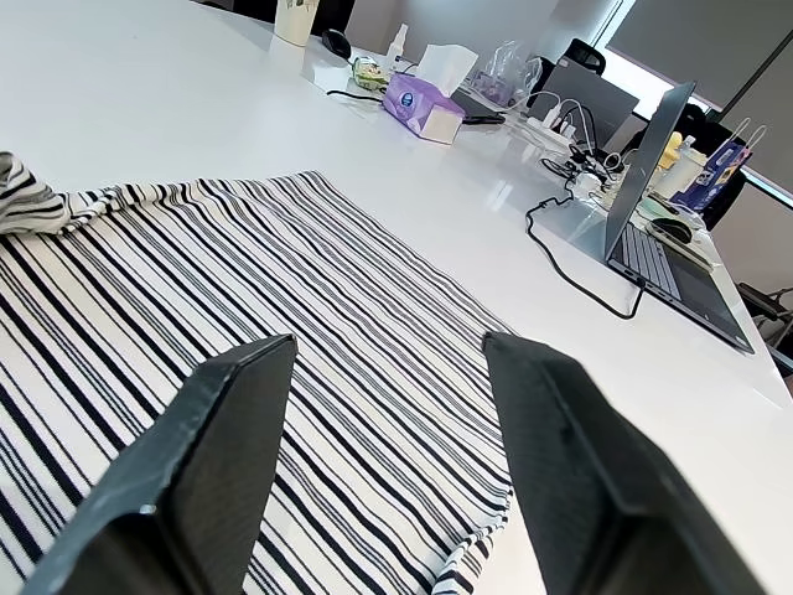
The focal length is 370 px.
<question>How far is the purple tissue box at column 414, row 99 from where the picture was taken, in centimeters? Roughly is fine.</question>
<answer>66 centimeters.</answer>
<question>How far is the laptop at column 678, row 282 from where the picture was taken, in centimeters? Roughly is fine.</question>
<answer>63 centimeters.</answer>
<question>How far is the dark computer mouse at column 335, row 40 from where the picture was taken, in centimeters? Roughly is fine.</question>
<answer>86 centimeters.</answer>
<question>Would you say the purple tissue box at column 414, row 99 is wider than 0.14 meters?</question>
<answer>No.</answer>
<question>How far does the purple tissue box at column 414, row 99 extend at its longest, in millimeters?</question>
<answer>146 millimeters.</answer>
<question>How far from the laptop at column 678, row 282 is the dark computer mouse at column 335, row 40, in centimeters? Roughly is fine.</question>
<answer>87 centimeters.</answer>
